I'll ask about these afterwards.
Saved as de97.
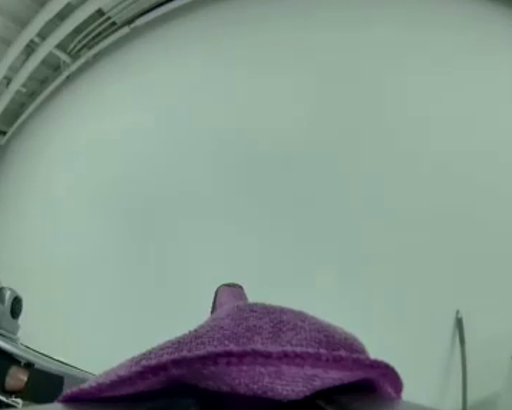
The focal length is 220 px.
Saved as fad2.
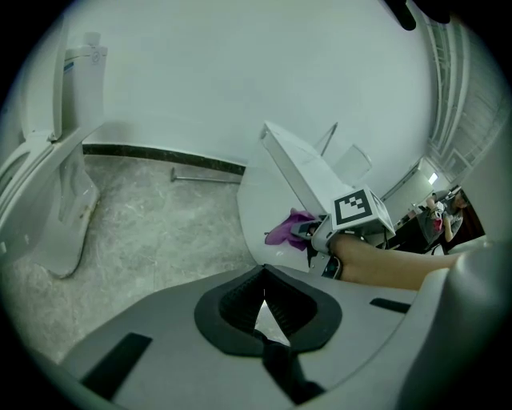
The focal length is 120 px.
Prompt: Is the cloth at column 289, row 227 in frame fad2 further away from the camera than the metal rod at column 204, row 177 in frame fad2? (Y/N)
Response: N

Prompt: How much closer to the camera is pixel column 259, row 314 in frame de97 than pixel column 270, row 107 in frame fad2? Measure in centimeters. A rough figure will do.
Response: 61 centimetres

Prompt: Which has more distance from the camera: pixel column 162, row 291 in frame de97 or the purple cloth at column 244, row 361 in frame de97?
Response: pixel column 162, row 291 in frame de97

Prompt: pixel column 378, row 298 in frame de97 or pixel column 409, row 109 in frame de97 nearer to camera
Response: pixel column 378, row 298 in frame de97

